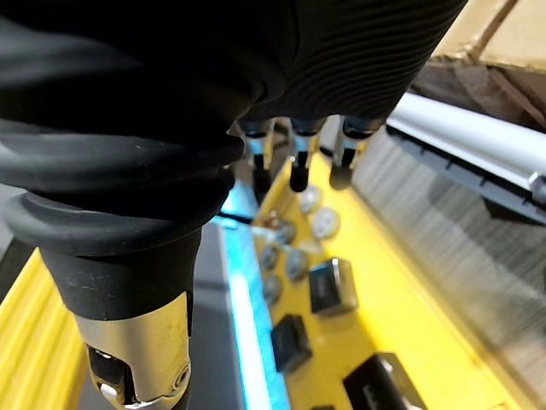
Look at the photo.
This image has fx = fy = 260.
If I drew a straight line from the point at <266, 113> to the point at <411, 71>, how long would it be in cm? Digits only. 4.7
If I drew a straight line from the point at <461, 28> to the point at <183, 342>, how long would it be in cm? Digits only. 28.4
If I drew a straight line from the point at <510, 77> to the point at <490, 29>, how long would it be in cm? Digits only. 3.6
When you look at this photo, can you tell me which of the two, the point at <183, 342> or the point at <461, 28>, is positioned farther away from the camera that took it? point at <461, 28>
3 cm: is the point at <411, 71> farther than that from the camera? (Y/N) Y.
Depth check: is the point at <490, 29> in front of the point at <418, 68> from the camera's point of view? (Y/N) N.
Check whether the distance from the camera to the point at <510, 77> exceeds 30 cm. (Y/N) N.
